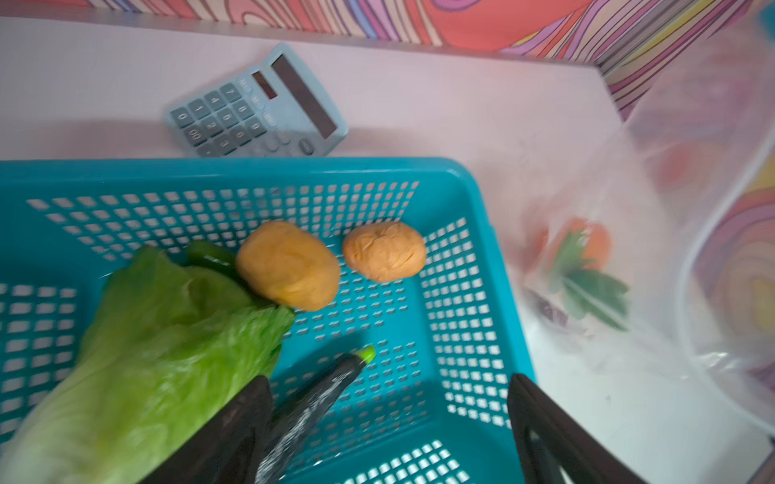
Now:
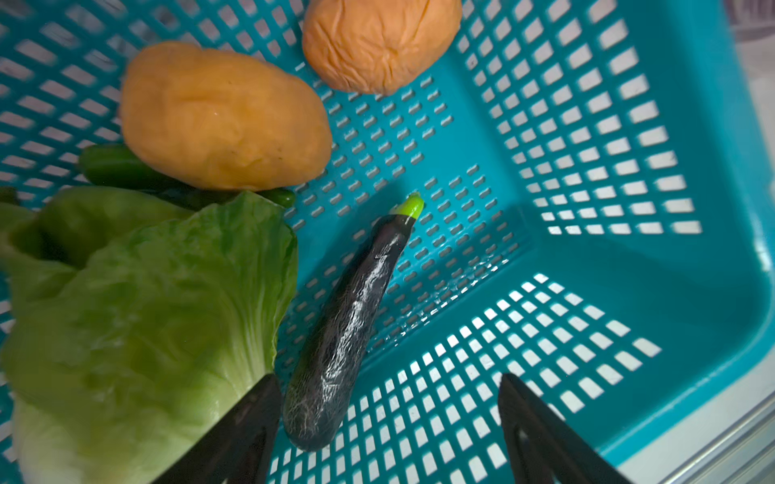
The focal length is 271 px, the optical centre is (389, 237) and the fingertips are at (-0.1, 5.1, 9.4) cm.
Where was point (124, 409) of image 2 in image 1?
[152, 417]
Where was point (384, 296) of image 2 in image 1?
[322, 417]
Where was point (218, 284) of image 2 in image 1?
[245, 354]
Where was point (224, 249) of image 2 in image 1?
[260, 335]
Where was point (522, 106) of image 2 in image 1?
[445, 320]
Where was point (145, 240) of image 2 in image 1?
[232, 313]
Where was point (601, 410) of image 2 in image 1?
out of view
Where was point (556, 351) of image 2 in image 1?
out of view
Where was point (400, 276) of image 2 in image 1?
[339, 405]
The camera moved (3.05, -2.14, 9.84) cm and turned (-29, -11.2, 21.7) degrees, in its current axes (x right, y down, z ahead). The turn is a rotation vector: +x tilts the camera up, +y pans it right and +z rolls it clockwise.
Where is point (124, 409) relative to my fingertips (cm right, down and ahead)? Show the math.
Same point in image 1: (152, 417)
Lens distortion: small
Corrected for the turn = (152, 417) rotated by (29, 11.2, -21.7) degrees = (302, 295)
Shift in x = 302 - 124 = 178 px
Pixels from centre = 302 - 389 = -87 px
Depth = (focal length · move right - pixels from centre · move ahead) / shift = (271 · 3.05 - (-87) · 9.84) / 178 = (826.55 - (-856.08)) / 178 = 1682.63 / 178 = 9.5 cm
Right of the camera ≈ -9.4 cm
Down from the camera ≈ 5.6 cm
Offset = (right, down, depth) - fingertips = (-9.4, 5.6, 9.5) - (-0.1, 5.1, 9.4) = (-9.3, 0.5, 0.1) cm
Would closing now pinch that exact spot? no
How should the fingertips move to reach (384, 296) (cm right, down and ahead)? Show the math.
Same point in image 1: (322, 417)
Lens distortion: small, but non-square pixels can throw off triangulation
Depth by eye ≈ 20.1 cm
Right of the camera ≈ -0.4 cm
Down from the camera ≈ 4.1 cm
Offset = (right, down, depth) - fingertips = (-0.4, 4.1, 20.1) - (-0.1, 5.1, 9.4) = (-0.3, -1.0, 10.7) cm
Would closing now pinch that exact spot? no
